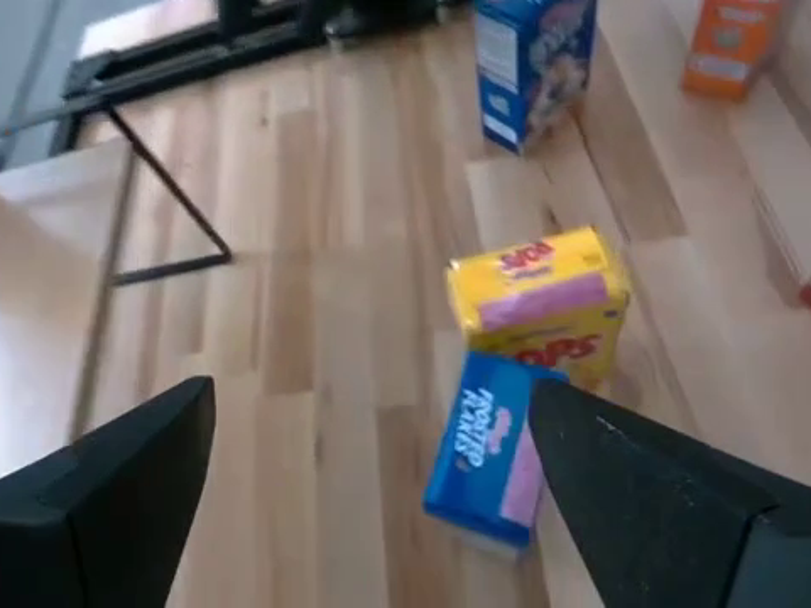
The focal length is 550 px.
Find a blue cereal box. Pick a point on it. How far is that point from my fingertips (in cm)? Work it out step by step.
Where the fingertips would meet: at (380, 404), depth ≈ 11.0 cm
Blue cereal box: at (534, 32), depth ≈ 34.0 cm
Ahead = object depth - fingertip depth = 34.0 - 11.0 = 23.0 cm
Right of the fingertips ≈ 11.9 cm
Down from the fingertips ≈ -19.2 cm
Distance = √(ahead² + right² + down²) = √(23.0² + 11.9² + (-19.2)²) = 32.2 cm
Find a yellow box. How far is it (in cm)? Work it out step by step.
Pixel: (538, 293)
Opposite edges: (467, 339), (630, 298)
Apparent size = √((630 - 467)² + (339 - 298)²) = 168 px
Actual size ≈ 7.1 cm
Depth = focal length × actual size / apparent size = 550 × 7.1 / 168 = 23.2 cm
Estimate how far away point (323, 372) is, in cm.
39.5
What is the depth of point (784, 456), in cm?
29.0
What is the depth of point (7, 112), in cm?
241.7
